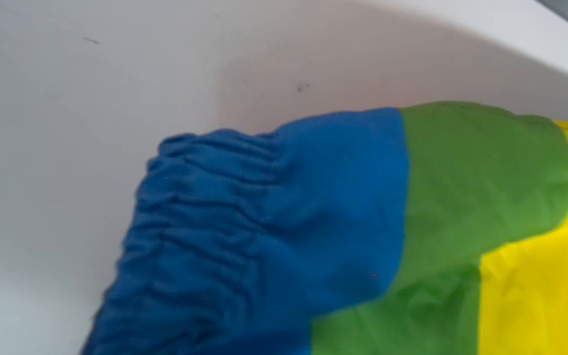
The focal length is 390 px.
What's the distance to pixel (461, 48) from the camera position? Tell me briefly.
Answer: Approximately 16.2 cm.
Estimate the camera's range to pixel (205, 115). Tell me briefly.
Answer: Approximately 13.8 cm.
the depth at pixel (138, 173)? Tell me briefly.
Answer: Maybe 13.3 cm.
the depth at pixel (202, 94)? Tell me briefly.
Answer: Maybe 13.8 cm.
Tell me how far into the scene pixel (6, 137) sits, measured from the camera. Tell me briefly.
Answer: It's 12.7 cm away.
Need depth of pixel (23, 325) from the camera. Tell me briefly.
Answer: Maybe 12.6 cm.
